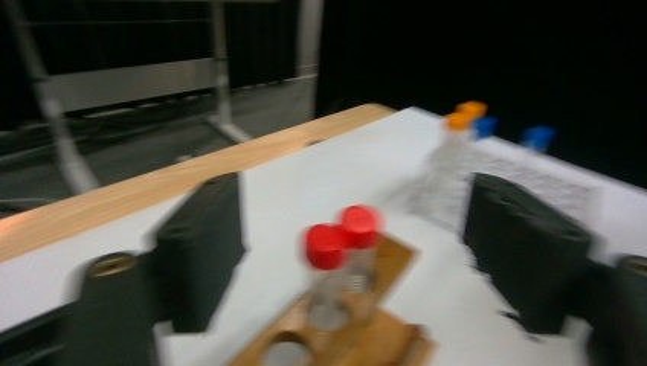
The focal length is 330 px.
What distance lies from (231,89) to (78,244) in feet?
7.279

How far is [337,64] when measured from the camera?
1474 mm

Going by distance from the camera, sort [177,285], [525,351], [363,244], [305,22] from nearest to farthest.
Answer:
[177,285]
[363,244]
[525,351]
[305,22]

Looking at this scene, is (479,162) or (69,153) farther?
(69,153)

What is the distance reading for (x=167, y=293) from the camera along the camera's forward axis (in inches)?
2.92

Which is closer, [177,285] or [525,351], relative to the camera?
[177,285]

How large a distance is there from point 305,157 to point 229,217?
0.384 meters

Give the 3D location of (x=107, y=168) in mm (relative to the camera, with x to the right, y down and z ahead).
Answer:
(-973, -68, 1484)

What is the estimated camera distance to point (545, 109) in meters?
0.878

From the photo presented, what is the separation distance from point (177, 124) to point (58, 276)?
71.09 inches

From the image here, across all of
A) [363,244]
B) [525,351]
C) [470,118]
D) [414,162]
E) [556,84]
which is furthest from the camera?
[556,84]

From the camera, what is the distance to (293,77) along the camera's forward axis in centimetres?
271.2

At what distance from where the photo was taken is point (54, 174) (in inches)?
55.14

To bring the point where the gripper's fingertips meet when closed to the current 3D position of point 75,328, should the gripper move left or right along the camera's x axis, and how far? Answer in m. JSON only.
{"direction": "left", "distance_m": 0.049}

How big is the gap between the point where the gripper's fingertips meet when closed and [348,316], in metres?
0.080

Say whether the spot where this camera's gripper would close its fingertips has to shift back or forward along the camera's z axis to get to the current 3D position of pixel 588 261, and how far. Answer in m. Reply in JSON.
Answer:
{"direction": "back", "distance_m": 0.054}

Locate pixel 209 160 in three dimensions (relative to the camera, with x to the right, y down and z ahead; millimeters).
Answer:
(-164, -33, 477)

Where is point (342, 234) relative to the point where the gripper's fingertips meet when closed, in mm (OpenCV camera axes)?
(-1, 15, 37)

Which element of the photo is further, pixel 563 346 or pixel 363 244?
pixel 563 346

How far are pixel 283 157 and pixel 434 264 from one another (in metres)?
0.246

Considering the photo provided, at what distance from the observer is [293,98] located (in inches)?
95.34

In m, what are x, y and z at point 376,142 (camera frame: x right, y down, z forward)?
(0.084, -0.066, 0.533)

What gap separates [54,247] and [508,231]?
1.180 feet

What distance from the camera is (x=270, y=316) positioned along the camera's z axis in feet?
0.845

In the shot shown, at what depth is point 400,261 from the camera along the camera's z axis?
203 mm

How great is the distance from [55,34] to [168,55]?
20.52 inches

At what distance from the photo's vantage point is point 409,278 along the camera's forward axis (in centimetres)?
30.4
